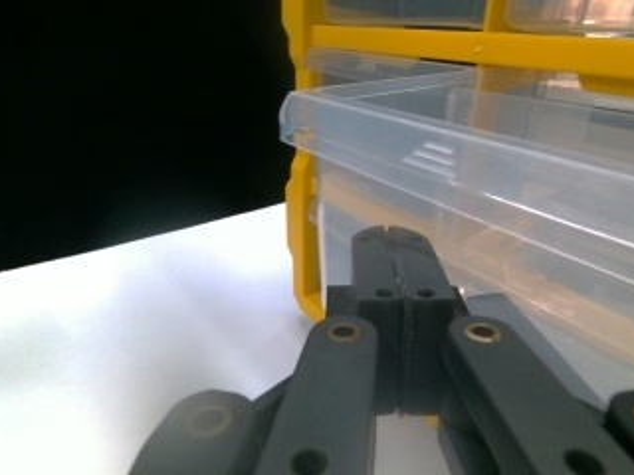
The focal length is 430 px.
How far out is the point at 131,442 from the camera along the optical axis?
0.250 meters

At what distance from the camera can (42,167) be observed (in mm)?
828

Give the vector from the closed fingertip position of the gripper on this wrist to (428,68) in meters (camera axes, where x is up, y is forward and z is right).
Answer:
(0.083, 0.079, 0.034)

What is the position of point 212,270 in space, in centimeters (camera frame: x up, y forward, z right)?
(-3.1, 41.8, -9.8)

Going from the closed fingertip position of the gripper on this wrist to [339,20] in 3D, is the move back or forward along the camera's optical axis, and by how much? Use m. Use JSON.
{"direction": "forward", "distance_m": 0.141}

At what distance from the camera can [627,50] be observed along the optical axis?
12.8 centimetres

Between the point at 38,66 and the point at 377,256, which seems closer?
the point at 377,256

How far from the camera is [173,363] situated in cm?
30.6

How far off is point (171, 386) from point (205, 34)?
75.6 centimetres

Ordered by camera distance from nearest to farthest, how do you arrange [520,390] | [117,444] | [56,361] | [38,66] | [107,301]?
[520,390], [117,444], [56,361], [107,301], [38,66]

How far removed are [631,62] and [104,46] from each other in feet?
2.806

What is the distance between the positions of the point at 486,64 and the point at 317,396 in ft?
0.527

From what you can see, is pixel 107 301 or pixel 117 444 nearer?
pixel 117 444

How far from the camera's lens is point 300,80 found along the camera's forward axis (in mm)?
274

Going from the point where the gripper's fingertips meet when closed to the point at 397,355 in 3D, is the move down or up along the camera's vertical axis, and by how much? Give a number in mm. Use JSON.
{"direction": "down", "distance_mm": 18}

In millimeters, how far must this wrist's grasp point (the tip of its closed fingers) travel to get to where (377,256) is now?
6

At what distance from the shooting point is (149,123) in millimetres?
869

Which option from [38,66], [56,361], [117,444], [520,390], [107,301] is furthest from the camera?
[38,66]

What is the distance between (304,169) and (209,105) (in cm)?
69.0

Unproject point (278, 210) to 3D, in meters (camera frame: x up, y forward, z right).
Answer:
(0.034, 0.549, -0.047)

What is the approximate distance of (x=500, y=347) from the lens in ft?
0.234

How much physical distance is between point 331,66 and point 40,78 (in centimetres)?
73.5

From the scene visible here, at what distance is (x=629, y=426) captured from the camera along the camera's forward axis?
0.182ft

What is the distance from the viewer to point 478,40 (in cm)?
16.9

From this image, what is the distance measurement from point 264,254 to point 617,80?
1.162 ft

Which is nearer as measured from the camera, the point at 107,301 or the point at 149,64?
the point at 107,301

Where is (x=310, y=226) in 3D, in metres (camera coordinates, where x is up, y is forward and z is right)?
(0.008, 0.311, -0.004)
